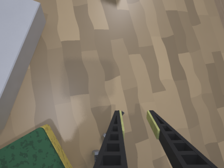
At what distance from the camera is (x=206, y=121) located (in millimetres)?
192

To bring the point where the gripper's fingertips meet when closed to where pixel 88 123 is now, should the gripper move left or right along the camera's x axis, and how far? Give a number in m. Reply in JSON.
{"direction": "left", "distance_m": 0.044}

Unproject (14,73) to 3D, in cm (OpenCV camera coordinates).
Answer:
(-8.2, -0.9, 12.3)

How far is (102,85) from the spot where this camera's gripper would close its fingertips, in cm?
5.5

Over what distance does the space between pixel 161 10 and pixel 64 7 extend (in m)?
0.131

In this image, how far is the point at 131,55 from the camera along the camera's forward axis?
181 millimetres

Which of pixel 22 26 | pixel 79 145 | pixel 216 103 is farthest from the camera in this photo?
pixel 216 103

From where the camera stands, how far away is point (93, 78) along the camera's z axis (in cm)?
16.4

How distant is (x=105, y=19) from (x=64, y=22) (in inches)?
1.91

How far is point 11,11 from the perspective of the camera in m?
0.124

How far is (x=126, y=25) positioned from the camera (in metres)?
0.187

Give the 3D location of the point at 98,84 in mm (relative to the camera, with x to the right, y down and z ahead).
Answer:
(-15, 1, 164)

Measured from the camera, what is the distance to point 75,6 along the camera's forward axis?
0.174m

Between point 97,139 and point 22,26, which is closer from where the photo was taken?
point 22,26

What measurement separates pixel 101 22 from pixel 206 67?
160 mm

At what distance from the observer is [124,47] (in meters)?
0.180

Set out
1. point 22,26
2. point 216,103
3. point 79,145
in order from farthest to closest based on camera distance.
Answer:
point 216,103
point 79,145
point 22,26

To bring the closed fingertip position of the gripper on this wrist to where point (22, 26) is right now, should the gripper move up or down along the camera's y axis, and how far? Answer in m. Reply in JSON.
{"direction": "up", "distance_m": 0.074}

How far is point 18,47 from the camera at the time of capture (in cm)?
12.0

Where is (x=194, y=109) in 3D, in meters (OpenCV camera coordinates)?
(0.108, 0.033, 0.191)

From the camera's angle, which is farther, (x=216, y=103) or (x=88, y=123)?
(x=216, y=103)

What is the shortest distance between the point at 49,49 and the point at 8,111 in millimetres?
72

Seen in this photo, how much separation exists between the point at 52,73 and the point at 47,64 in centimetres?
1.1

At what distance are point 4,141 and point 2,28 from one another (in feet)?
0.321

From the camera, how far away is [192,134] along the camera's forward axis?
183mm

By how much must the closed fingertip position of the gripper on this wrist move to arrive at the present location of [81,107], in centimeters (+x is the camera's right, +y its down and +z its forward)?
(-5.1, -0.2, 2.9)
